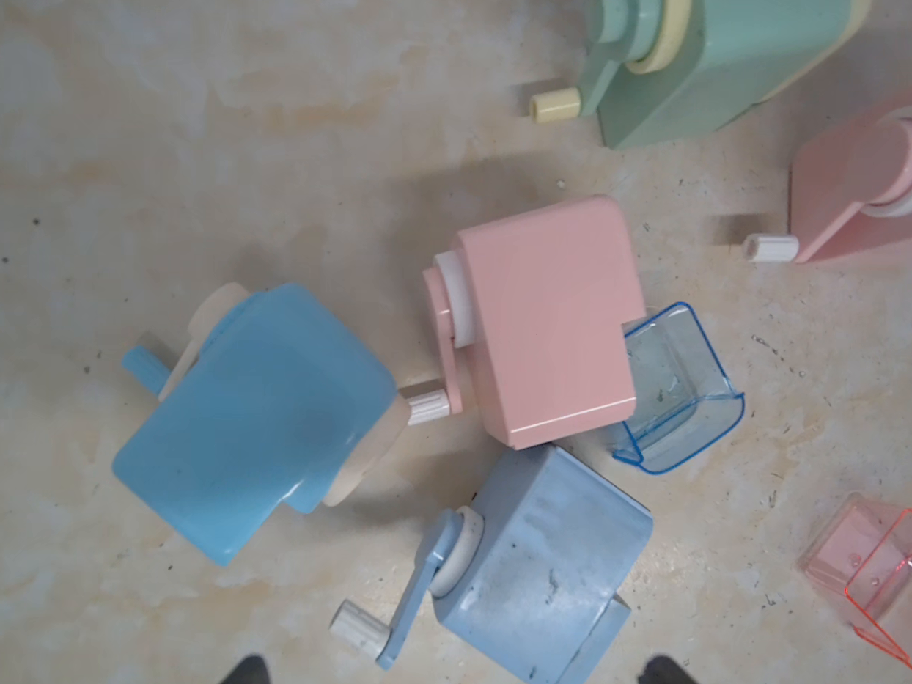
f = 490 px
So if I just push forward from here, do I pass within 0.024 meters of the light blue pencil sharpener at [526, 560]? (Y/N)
N

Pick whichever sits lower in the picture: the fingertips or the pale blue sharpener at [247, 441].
the fingertips

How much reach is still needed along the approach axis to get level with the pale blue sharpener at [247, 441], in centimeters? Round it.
around 7 centimeters

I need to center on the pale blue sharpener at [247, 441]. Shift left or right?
left

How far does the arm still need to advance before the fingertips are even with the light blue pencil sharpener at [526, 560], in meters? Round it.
around 0.07 meters

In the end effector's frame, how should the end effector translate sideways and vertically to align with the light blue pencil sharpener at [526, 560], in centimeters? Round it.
right: 3 centimeters / down: 4 centimeters

